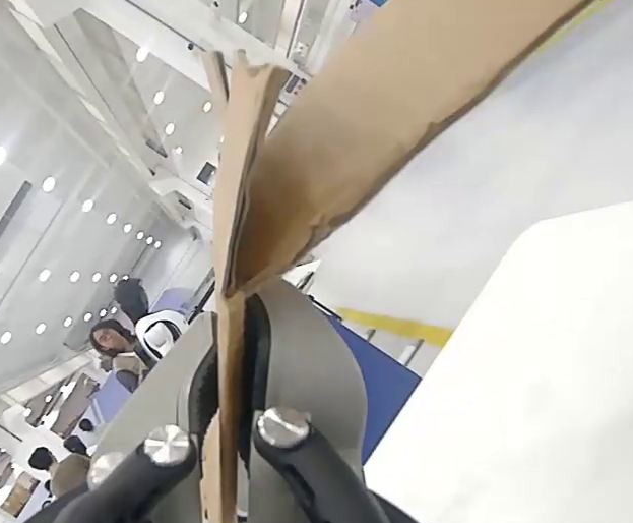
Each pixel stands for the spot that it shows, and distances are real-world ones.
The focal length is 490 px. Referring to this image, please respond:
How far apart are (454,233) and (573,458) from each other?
3.09 metres

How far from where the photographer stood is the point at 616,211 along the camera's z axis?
2.324 ft

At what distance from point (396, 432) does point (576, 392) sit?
0.30 metres

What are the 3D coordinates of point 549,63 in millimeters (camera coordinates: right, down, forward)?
(1658, -1398, 3999)

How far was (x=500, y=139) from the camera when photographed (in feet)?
12.64

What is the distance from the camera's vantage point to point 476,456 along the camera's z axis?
1.995 ft

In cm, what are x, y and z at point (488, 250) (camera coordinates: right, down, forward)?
(92.9, -4.4, 288.2)

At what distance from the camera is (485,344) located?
0.76 metres

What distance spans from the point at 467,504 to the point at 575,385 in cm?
17.1

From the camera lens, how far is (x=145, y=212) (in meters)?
6.85

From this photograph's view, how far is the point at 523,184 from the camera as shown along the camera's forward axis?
306.9 centimetres

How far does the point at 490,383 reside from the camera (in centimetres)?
68.7

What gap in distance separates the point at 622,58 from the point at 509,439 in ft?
9.92

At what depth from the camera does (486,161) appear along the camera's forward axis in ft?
12.62

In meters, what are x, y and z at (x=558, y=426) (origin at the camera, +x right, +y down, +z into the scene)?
(0.250, 0.171, 0.541)

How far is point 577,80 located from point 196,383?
12.241ft

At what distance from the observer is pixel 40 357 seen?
6309mm
